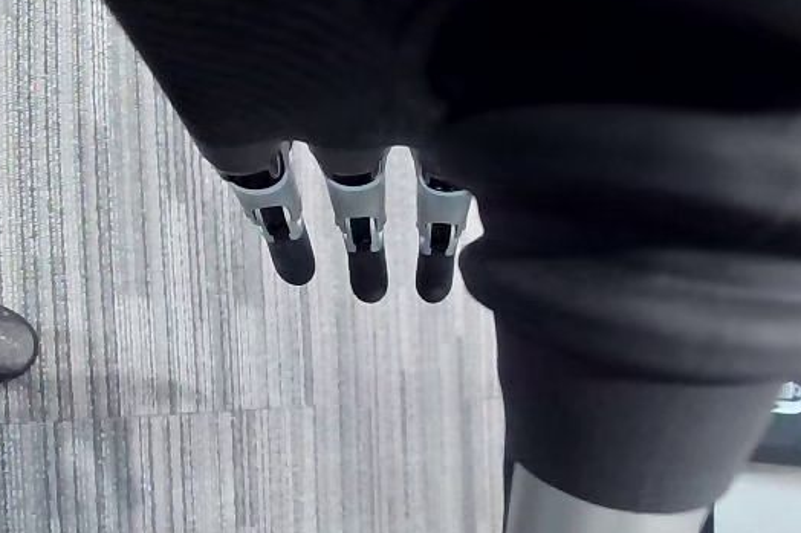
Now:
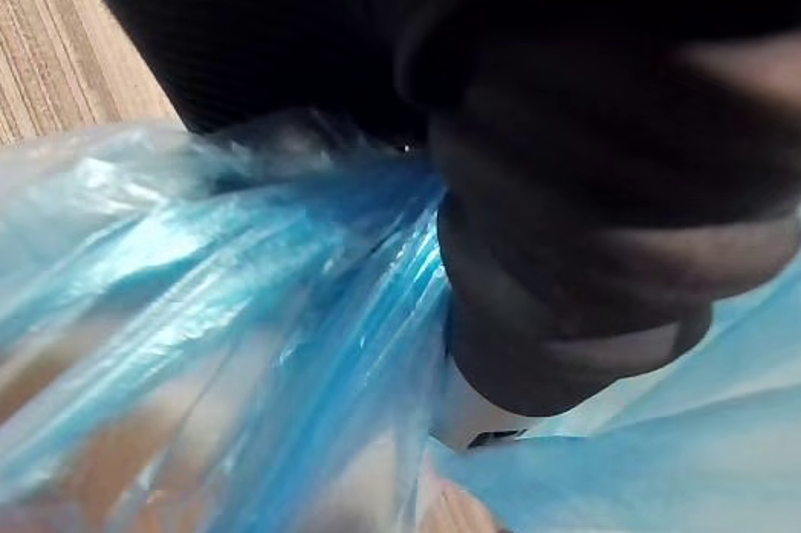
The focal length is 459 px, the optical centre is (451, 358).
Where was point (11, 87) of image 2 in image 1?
out of view
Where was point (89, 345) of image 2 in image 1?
out of view
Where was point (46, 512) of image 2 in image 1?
out of view
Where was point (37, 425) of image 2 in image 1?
out of view
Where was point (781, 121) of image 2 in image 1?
on the gripper
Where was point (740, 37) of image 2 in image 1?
on the gripper
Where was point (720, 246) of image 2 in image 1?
moved
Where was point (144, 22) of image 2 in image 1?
on the gripper
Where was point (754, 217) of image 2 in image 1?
on the gripper
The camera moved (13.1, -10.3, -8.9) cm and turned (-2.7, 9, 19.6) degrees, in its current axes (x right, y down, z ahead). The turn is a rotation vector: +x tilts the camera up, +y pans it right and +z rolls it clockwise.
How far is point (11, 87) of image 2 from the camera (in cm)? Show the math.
In image 1: out of view, so can't triangulate
Depth by eye ≈ 55.7 cm
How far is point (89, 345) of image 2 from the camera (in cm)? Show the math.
In image 1: out of view, so can't triangulate
Depth by eye ≈ 9.7 cm
